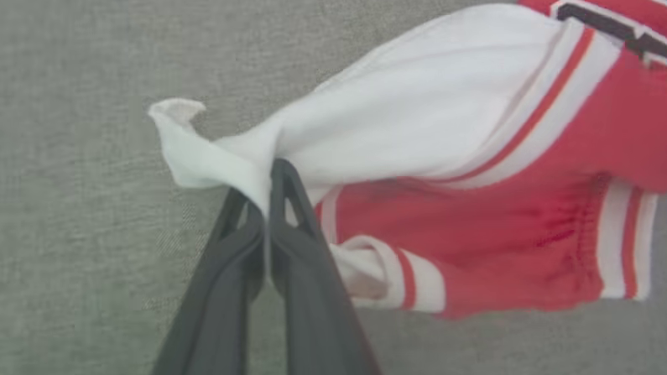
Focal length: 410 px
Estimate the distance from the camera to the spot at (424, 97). 4.8 in
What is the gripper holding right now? A white part of the garment
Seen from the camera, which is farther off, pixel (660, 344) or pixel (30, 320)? pixel (660, 344)
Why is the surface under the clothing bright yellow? It isn't yellow; it's grey.
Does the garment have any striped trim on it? Yes, it has striped trim.
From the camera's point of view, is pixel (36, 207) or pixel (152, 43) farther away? pixel (152, 43)
